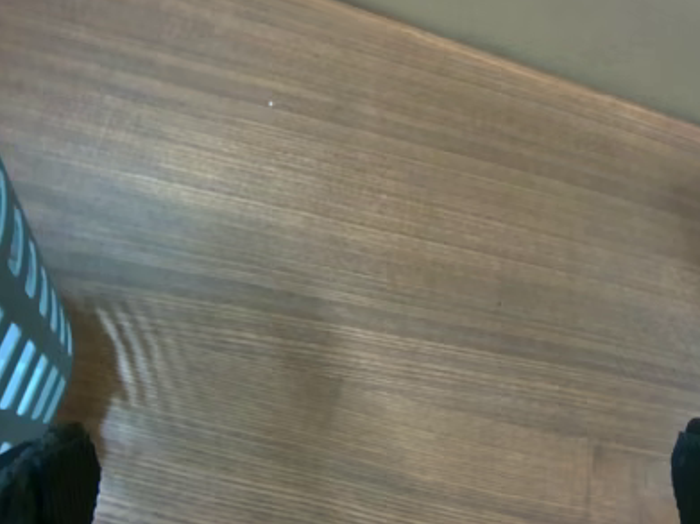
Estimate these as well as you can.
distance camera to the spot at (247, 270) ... 36 centimeters
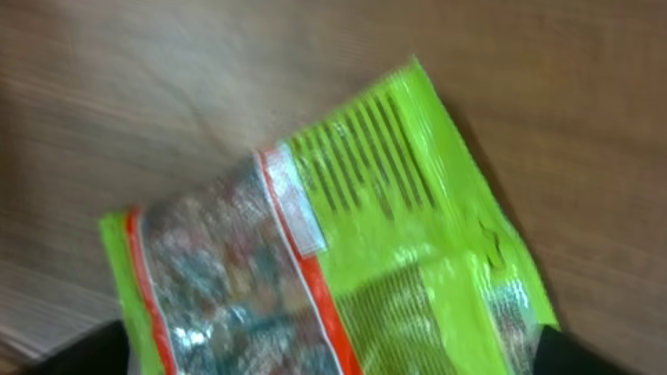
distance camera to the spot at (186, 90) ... 23 centimeters
